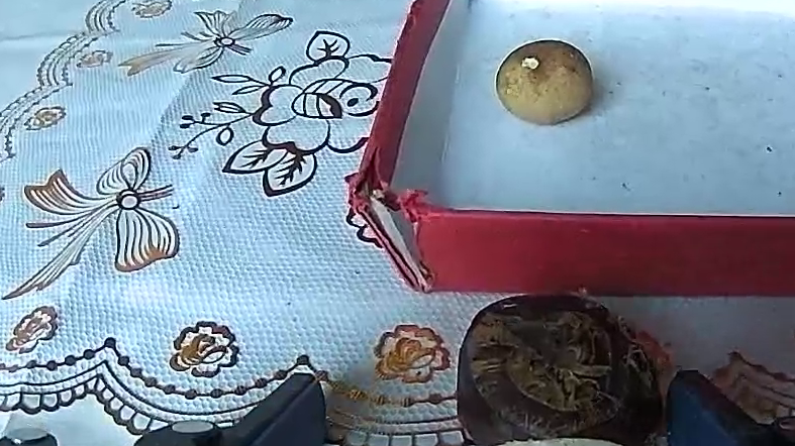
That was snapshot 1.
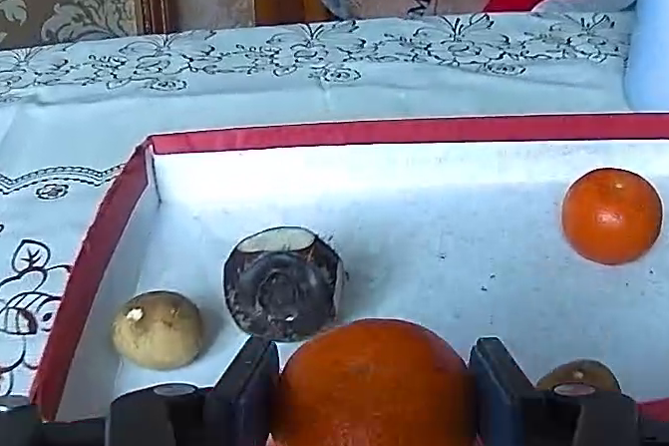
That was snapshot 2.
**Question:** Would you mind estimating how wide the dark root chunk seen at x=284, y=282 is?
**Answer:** 41 millimeters

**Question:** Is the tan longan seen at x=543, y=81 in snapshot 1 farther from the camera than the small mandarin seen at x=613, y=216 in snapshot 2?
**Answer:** no

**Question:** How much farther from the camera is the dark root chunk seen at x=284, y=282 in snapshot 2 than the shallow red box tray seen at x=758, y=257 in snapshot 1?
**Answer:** 73 millimeters

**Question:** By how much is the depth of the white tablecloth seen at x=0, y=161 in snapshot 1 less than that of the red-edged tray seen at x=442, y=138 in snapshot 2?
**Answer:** 116 millimeters

